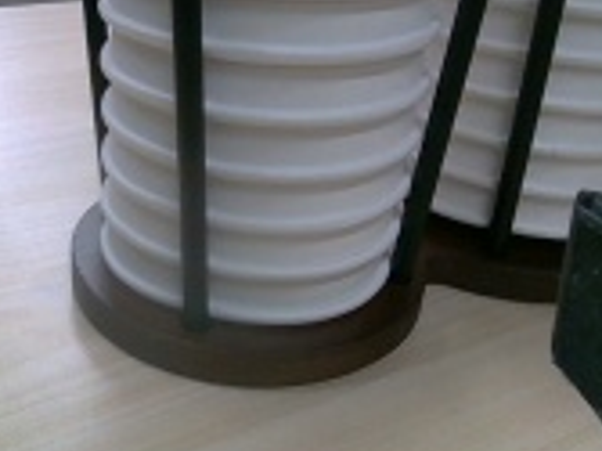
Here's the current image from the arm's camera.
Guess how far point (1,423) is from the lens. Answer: 18 cm
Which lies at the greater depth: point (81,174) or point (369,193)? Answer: point (81,174)
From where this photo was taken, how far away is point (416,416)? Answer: 20 cm
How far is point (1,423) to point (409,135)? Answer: 12 cm
